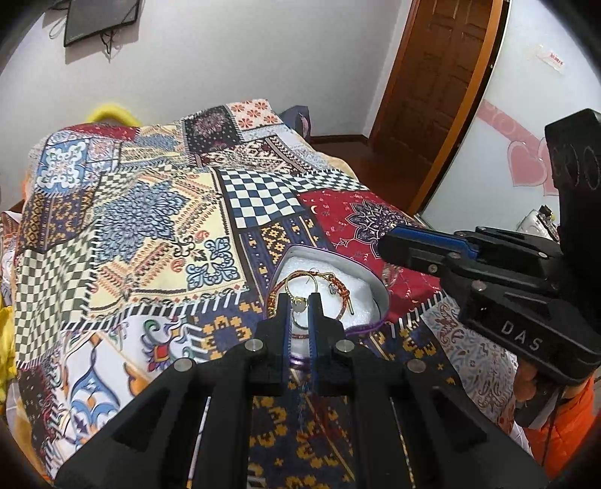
> Depth to the brown door at (x=439, y=82), please. Give it in centimeters.
115.3 cm
> Tell me how far into the scene the purple heart-shaped box at (x=378, y=301) sits, measured from the camera. Give it in centimeters.
17.4 cm
> Could you check which is nearer to the camera, the surface at (x=371, y=229) or the surface at (x=411, y=186)?
the surface at (x=371, y=229)
> What's the distance to the surface at (x=281, y=432) from the camera position (centimeters)?
12.0 cm
> distance from camera to the surface at (x=322, y=82) (centimeters)?
135.8 cm
> the surface at (x=430, y=266) vs the surface at (x=231, y=173), which is further away
the surface at (x=231, y=173)
